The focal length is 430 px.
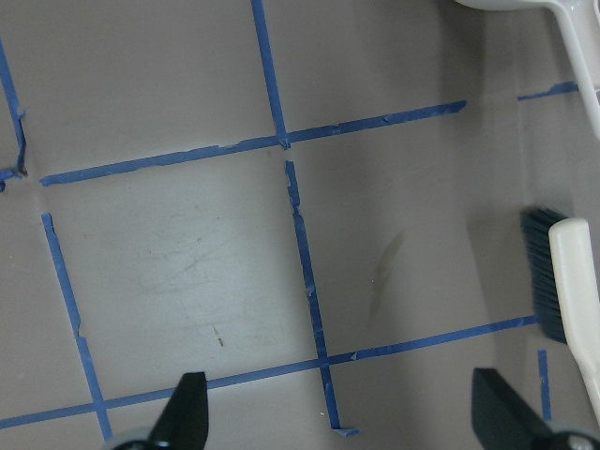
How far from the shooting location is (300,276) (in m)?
0.447

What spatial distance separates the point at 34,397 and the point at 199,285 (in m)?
0.209

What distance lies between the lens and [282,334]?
0.456 m

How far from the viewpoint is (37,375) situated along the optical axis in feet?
1.461

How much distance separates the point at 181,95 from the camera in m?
0.409

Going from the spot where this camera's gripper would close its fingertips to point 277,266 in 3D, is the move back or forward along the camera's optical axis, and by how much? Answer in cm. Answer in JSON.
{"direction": "forward", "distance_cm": 28.4}

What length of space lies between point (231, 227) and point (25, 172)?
7.85 inches

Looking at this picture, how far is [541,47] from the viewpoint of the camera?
42.5cm

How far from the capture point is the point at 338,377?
0.469 m

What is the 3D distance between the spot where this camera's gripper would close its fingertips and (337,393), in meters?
0.336

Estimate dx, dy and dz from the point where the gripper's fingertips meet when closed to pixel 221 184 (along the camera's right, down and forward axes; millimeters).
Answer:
(-92, -99, 266)

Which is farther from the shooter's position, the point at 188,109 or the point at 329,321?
the point at 329,321

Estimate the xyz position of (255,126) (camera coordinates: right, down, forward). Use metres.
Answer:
(-0.045, -0.097, 0.419)

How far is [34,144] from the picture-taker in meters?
0.408

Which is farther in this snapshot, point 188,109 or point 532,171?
point 532,171

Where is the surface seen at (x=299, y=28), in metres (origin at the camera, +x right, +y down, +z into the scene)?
(-0.003, -0.186, 0.407)

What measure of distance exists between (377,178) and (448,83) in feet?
0.375

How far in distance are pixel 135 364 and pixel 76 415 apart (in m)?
0.086

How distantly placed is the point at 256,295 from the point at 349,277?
9.8cm

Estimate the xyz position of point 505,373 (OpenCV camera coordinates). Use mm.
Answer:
(225, 163, 481)

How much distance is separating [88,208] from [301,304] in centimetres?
23.0

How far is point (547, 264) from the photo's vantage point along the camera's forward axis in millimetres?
448

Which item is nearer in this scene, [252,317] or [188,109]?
[188,109]

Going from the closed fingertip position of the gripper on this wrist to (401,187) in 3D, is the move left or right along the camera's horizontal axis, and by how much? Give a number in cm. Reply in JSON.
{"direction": "right", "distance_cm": 8.8}

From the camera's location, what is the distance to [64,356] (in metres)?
0.444
